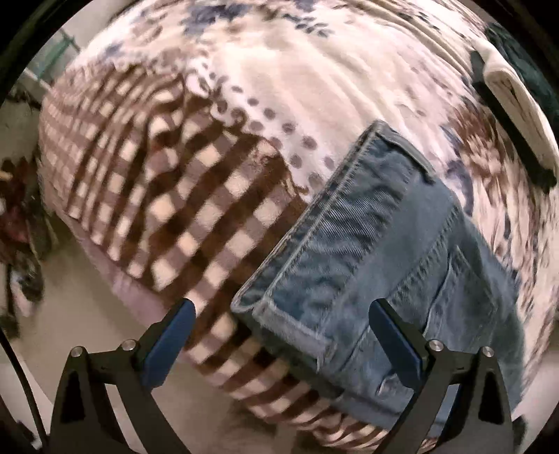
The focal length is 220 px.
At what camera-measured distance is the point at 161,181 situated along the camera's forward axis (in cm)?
11.6

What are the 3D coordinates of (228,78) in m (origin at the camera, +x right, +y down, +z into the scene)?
(-0.038, -0.116, 0.122)

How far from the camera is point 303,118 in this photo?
0.419 ft

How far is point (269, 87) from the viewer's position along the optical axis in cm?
12.6

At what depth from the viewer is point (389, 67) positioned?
17.4cm

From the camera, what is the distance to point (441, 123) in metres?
0.17

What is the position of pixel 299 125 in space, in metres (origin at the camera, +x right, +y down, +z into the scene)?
(0.012, -0.074, 0.127)

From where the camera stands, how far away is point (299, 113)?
12.8cm

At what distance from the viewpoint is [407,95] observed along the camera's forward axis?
0.17 m

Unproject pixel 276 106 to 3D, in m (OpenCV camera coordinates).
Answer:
(-0.003, -0.088, 0.126)

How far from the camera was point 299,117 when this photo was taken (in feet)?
0.42

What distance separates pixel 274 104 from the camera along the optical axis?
125mm
